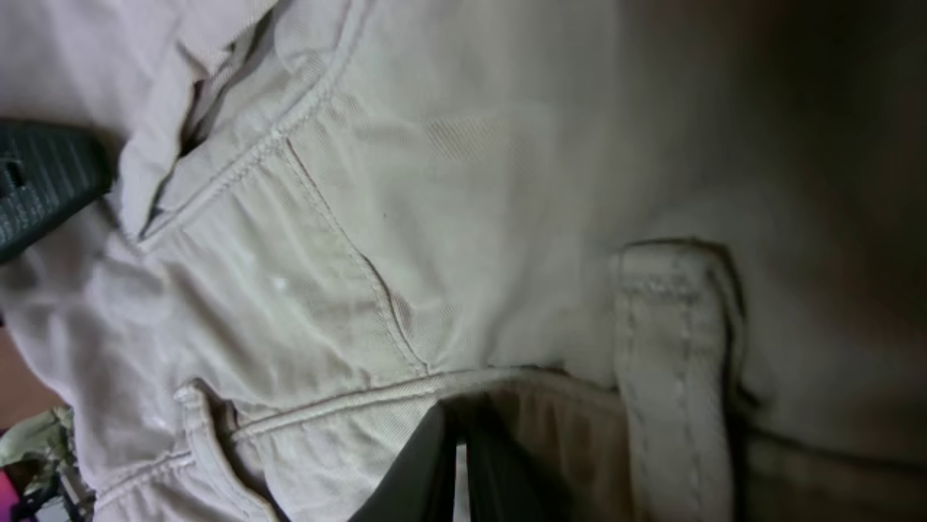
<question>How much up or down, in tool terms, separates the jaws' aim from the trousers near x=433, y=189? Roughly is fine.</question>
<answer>up by 4 centimetres</answer>
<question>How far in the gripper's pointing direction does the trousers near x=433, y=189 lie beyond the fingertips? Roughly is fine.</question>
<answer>2 centimetres</answer>
